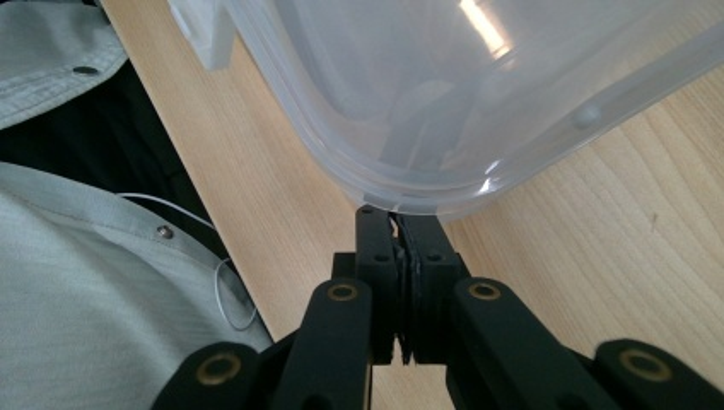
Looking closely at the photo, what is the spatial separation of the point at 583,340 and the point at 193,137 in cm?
26.1

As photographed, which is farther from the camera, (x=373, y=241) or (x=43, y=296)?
(x=43, y=296)

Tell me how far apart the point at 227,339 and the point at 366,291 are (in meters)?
0.212

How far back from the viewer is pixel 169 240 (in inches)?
9.44

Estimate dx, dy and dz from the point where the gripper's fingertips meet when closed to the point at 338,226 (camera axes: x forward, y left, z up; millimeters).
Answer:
(111, 22, -6)

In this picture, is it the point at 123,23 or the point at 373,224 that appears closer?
the point at 373,224

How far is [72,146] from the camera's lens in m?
0.233

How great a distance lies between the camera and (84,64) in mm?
278

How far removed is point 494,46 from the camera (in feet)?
0.732

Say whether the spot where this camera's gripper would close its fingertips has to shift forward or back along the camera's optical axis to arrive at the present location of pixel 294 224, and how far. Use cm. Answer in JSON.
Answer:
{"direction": "forward", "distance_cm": 11.5}

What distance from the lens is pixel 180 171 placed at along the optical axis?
0.266m

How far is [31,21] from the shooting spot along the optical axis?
295mm

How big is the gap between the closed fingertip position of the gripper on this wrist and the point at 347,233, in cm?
11.1

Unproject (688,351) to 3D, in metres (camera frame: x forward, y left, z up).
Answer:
(0.189, -0.168, -0.075)

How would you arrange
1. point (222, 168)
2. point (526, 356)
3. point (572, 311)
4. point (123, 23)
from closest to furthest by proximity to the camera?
point (526, 356) → point (572, 311) → point (222, 168) → point (123, 23)

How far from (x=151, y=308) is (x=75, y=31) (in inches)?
9.96

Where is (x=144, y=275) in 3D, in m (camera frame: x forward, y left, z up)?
(0.229, 0.135, -0.044)

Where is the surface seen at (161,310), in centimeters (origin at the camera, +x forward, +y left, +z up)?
(23.0, 12.4, -6.6)

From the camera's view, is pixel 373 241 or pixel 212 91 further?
pixel 212 91

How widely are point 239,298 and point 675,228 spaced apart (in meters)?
0.260

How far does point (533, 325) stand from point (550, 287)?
0.163 m

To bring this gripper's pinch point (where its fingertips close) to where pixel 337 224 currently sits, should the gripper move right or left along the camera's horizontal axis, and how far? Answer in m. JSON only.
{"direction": "left", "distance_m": 0.023}

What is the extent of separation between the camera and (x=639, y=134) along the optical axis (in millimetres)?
202

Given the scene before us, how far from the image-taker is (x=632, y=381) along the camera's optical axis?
0.051 metres

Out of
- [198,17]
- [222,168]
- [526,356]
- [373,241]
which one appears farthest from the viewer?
[222,168]

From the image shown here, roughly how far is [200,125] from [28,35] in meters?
0.171

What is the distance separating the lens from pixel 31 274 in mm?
194
